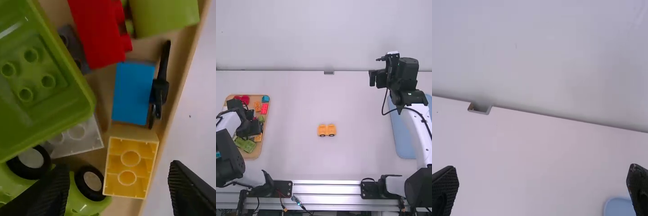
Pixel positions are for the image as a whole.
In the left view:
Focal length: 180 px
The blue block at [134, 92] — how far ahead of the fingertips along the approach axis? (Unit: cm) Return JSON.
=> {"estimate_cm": 2.1}
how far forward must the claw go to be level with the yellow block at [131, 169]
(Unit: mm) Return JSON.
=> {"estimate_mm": 22}
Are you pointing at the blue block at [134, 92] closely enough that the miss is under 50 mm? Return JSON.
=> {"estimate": true}
